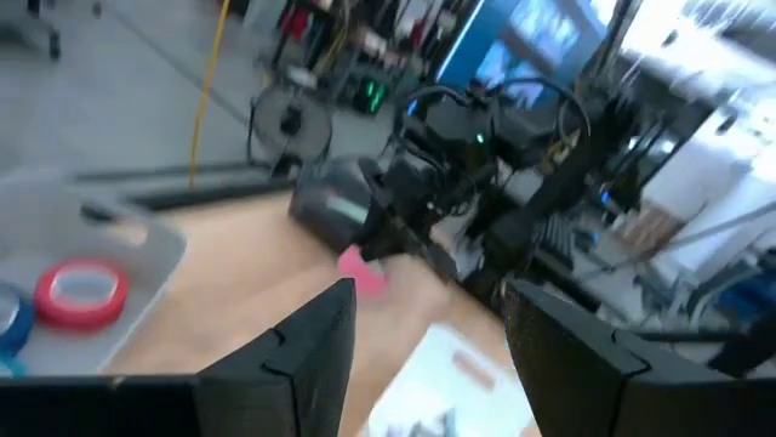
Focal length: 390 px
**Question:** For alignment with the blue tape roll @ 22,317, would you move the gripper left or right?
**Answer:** left

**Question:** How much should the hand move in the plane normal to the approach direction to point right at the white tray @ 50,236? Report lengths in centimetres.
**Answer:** left by 31cm, then down by 7cm

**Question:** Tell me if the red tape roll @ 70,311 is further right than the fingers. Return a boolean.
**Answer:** false

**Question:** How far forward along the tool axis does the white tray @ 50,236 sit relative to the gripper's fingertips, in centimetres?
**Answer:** around 22cm

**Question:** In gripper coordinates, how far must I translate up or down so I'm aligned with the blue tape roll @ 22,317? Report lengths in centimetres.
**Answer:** down by 10cm

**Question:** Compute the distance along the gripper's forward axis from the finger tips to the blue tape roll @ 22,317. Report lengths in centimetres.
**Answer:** around 14cm

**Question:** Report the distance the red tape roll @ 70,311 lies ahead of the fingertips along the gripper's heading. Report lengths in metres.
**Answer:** around 0.16m

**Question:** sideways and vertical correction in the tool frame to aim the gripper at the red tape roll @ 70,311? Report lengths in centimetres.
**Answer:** left by 26cm, then down by 11cm

